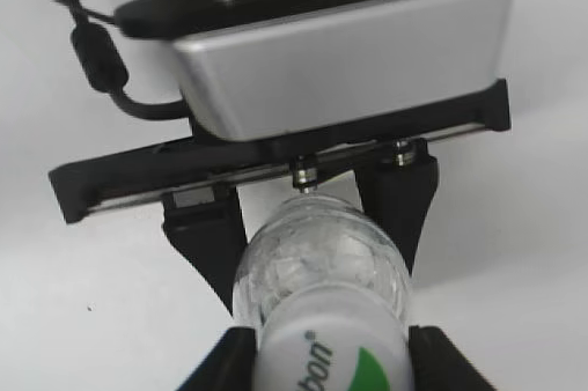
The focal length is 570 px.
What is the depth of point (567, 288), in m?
0.285
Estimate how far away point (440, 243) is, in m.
0.279
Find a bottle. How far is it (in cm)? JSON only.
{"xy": [351, 354], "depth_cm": 9.8}
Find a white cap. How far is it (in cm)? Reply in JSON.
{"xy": [332, 384], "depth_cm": 9.8}
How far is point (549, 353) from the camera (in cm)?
28.7
